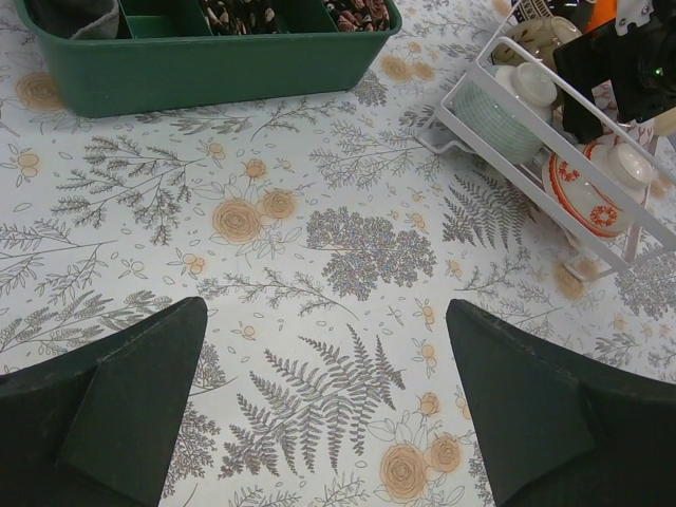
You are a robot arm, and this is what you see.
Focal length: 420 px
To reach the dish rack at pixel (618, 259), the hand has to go right.
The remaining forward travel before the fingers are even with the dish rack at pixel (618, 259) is 17.9 cm.
